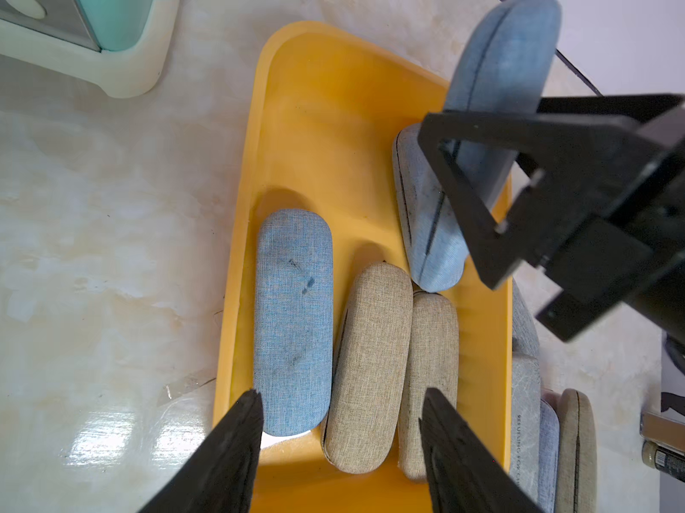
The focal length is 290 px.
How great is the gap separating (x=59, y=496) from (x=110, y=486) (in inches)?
1.00

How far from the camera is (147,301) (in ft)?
0.655

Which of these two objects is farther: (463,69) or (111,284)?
(111,284)

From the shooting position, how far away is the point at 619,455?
0.485m

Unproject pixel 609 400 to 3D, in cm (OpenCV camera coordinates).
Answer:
(43.0, 21.7, 47.9)

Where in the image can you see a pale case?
(426, 222)

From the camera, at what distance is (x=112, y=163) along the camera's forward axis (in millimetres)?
193

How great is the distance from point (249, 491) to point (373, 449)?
17.3 centimetres

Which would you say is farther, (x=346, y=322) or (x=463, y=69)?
(x=346, y=322)

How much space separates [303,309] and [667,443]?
2.272ft

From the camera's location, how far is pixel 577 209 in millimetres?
86

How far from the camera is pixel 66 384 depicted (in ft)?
0.588

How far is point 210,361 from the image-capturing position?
217 millimetres

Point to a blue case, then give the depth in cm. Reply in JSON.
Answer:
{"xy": [292, 320], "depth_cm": 20.9}

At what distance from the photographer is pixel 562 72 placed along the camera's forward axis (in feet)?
1.515

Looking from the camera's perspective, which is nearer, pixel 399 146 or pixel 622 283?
pixel 622 283

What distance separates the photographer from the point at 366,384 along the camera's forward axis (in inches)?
8.99

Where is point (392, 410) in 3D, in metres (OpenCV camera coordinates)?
(0.041, 0.118, 0.239)

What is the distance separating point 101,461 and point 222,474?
192 millimetres
